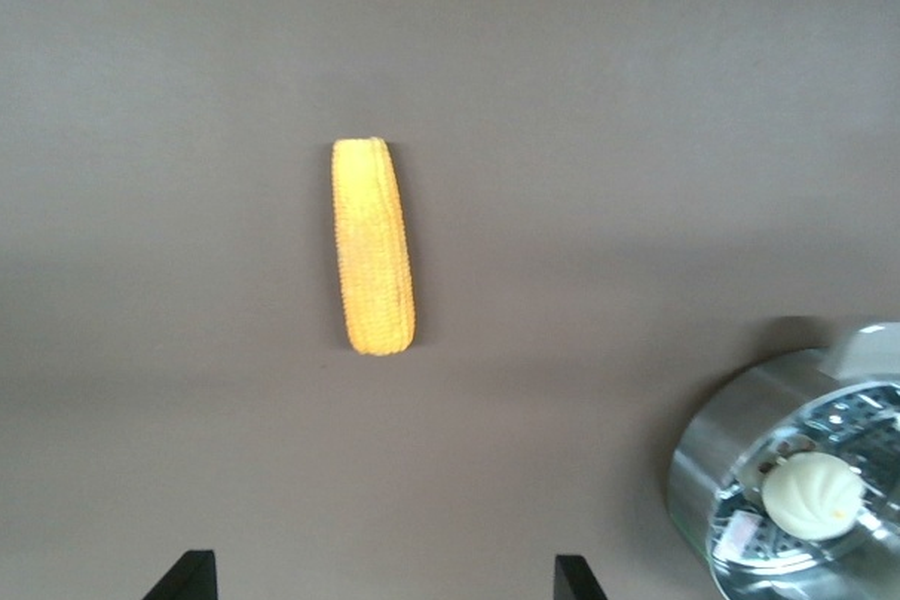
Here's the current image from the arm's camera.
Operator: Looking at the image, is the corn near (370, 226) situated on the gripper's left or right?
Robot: Left!
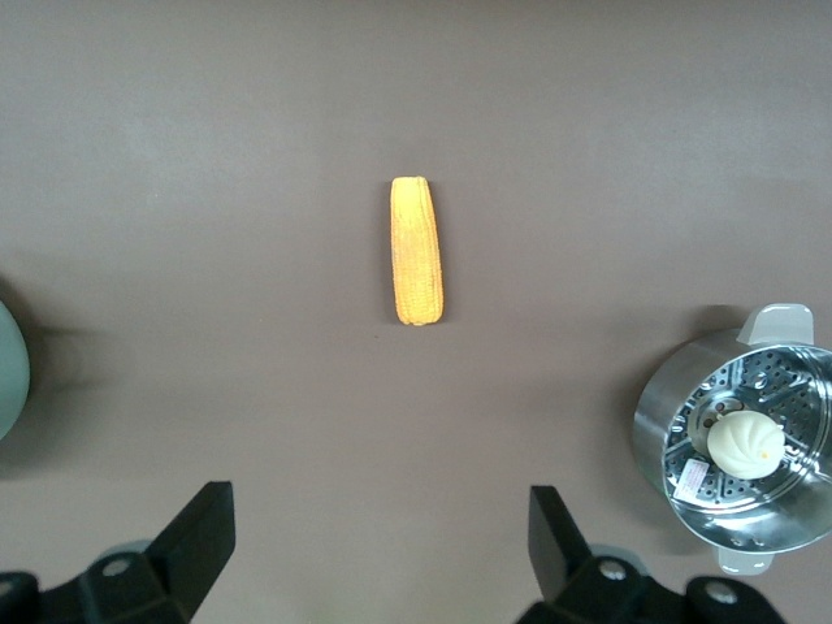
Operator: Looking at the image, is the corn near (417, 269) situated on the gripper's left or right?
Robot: Right!
